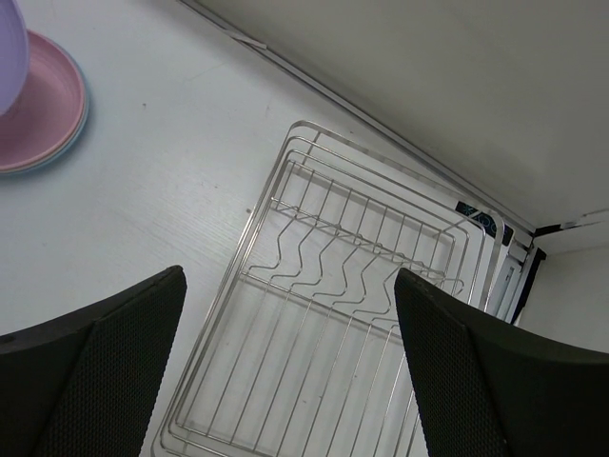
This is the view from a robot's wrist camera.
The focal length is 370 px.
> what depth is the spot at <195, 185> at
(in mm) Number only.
510
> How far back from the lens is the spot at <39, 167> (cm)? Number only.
45.7
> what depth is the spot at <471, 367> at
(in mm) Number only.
82
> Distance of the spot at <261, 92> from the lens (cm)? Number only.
55.8
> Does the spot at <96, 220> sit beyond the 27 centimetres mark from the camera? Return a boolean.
True
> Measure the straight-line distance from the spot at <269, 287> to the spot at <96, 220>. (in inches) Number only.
9.4
